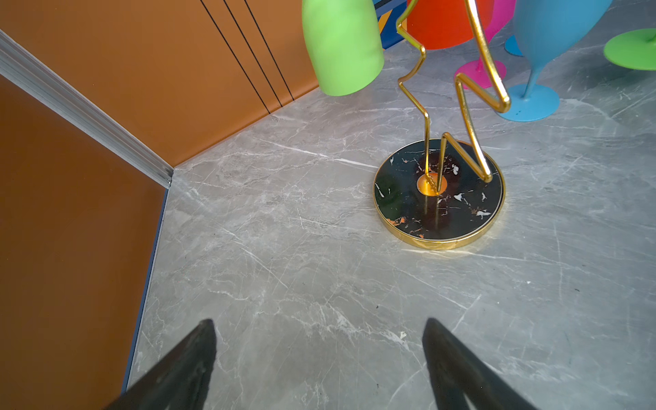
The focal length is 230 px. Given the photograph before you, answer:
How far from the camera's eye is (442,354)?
0.270ft

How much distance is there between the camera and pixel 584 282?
0.219 metres

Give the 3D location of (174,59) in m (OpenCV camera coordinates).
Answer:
(-0.308, -0.280, 0.488)

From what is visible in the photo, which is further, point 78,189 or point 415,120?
point 78,189

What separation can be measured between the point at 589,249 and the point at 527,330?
10.1cm

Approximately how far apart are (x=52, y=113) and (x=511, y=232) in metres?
0.796

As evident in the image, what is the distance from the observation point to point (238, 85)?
554 millimetres

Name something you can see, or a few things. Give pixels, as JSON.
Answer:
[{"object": "hanging green glass", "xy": [342, 46]}]

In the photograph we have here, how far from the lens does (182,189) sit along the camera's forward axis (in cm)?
55.5

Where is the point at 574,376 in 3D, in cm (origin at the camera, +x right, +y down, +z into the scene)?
(21.4, 13.7, 19.3)

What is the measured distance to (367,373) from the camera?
0.245 meters

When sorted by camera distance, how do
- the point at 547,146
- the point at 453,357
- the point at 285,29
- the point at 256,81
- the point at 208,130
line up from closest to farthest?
the point at 453,357
the point at 547,146
the point at 285,29
the point at 256,81
the point at 208,130

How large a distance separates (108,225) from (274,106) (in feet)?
1.452

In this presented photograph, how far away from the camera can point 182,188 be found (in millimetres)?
553

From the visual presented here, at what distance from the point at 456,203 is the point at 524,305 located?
0.113 m

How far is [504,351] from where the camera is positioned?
21.6cm

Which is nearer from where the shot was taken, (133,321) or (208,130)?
(133,321)

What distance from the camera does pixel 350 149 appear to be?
420 mm
